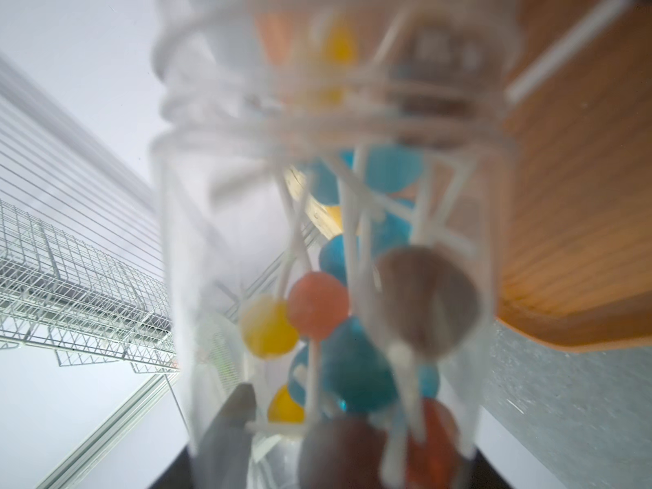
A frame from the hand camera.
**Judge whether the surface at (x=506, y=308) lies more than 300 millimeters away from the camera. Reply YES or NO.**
NO.

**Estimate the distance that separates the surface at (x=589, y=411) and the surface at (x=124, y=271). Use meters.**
About 0.612 meters apart.

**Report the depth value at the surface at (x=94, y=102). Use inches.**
12.9 inches, roughly.

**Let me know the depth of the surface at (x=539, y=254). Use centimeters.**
12.3 centimeters, roughly.

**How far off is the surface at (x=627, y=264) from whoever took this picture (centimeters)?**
Maybe 9.5 centimeters.

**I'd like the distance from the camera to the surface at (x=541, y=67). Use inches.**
The depth is 3.0 inches.

